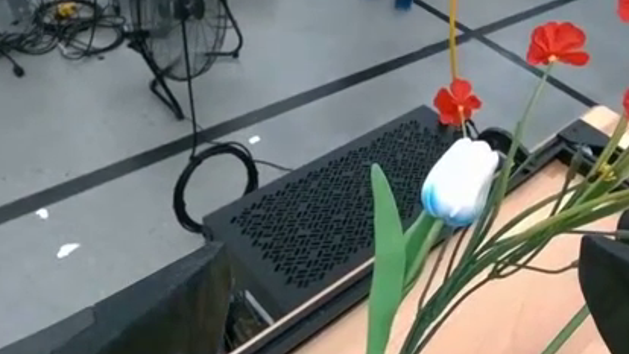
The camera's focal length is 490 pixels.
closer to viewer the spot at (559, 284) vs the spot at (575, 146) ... The spot at (559, 284).
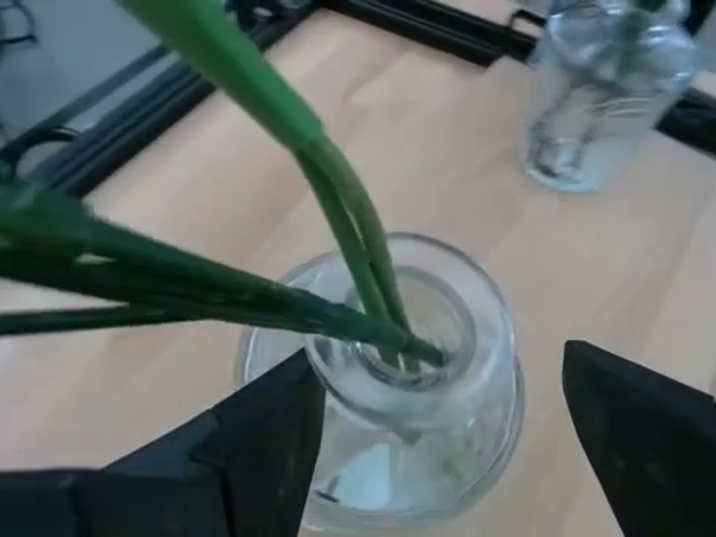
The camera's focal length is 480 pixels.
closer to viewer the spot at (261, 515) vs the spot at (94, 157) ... The spot at (261, 515).
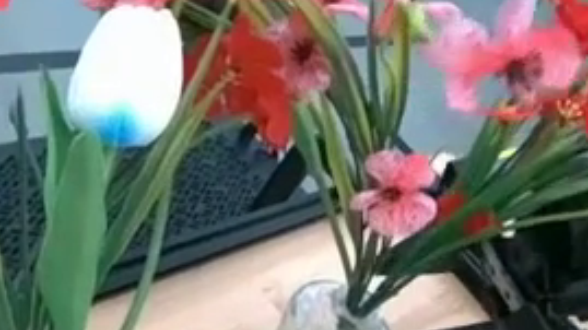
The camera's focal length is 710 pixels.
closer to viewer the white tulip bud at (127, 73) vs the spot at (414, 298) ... The white tulip bud at (127, 73).
